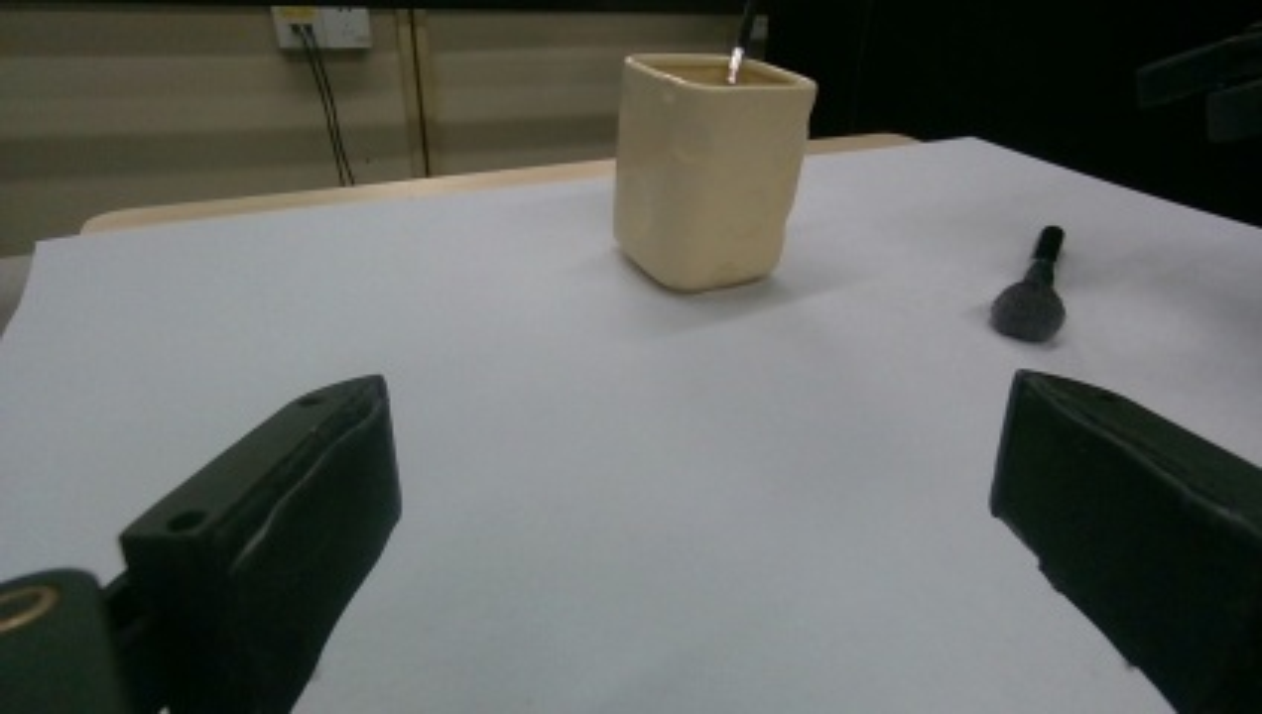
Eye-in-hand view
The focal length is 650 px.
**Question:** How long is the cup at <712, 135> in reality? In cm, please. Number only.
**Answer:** 13

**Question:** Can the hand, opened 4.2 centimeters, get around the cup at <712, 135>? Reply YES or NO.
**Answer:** NO

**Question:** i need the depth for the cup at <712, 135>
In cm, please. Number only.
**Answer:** 30

